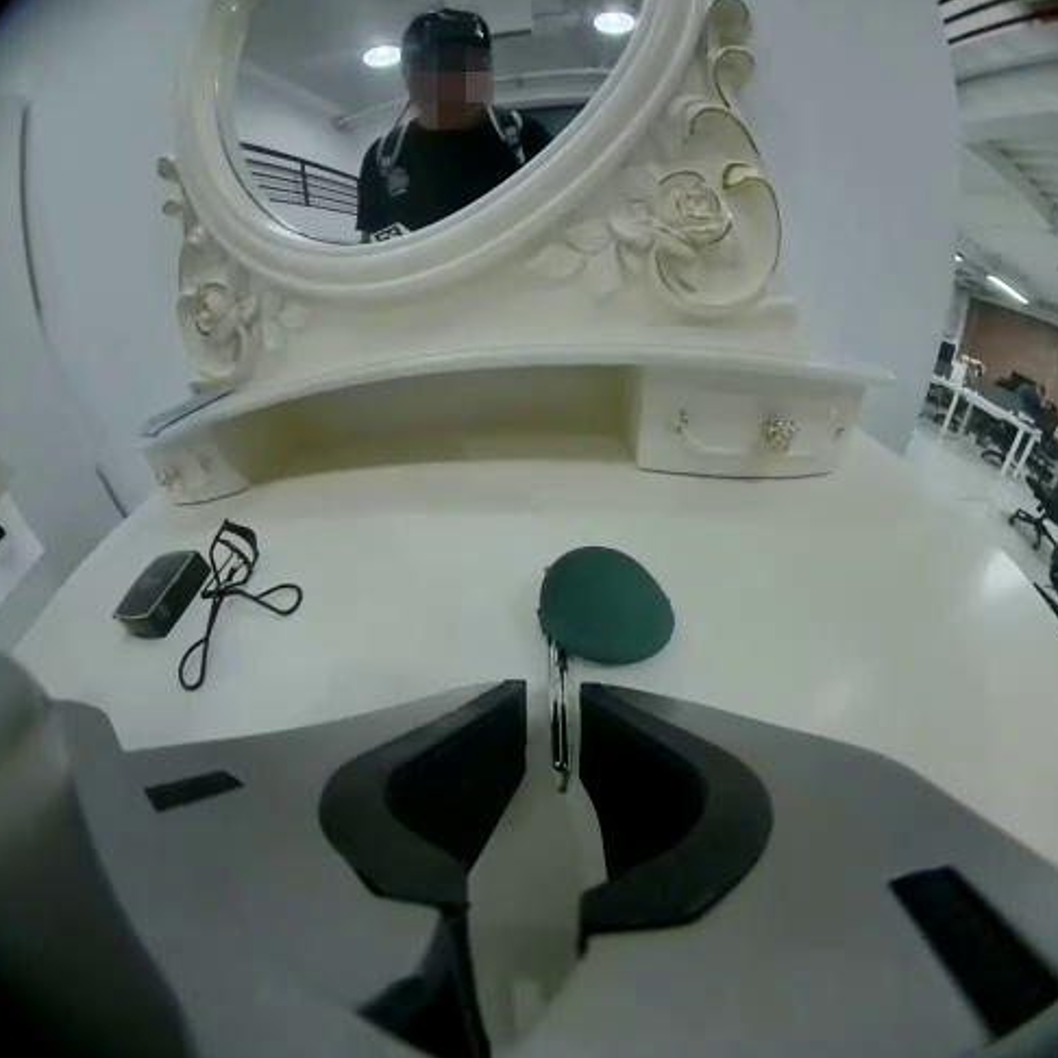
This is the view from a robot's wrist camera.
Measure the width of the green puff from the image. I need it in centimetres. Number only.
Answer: 5.3
